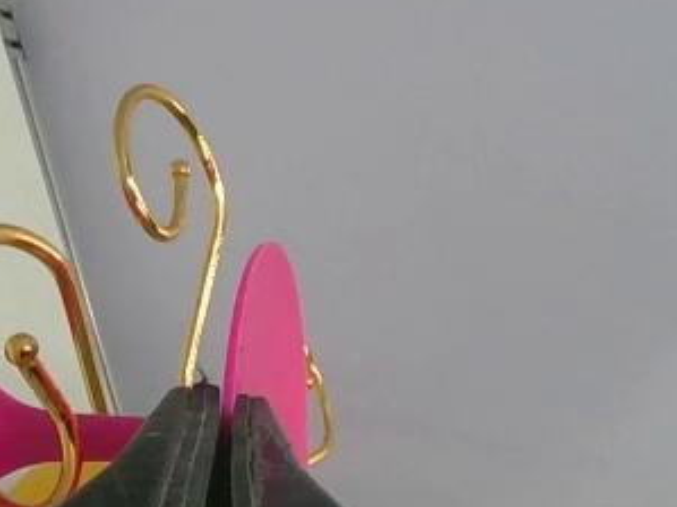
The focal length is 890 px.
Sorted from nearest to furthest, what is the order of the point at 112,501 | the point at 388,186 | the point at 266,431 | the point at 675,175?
1. the point at 112,501
2. the point at 266,431
3. the point at 675,175
4. the point at 388,186

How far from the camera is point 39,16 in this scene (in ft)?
2.82

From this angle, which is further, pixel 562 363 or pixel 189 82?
pixel 189 82

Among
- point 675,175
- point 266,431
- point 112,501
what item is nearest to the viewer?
point 112,501

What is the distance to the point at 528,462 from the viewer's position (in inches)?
31.00

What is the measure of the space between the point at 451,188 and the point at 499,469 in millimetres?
252

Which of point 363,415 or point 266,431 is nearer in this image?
point 266,431

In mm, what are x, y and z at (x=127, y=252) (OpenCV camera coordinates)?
(-206, -1, 856)

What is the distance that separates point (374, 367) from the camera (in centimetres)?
81.0

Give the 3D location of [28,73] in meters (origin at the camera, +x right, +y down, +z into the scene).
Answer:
(-0.306, -0.177, 0.861)

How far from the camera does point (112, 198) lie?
85.6cm

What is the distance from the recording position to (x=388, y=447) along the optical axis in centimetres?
81.3

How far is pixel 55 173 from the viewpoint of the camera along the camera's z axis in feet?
2.82

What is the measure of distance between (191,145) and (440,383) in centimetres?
31.8

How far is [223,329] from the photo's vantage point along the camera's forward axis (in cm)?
84.0

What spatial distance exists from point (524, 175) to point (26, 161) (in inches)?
17.00

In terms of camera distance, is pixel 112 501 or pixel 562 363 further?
pixel 562 363

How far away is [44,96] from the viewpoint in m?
0.86

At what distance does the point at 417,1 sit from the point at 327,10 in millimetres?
80

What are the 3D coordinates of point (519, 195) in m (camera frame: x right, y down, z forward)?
(0.152, -0.048, 0.772)

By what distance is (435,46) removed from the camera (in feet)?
2.55

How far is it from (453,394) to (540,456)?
91 mm

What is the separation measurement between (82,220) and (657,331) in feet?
1.76
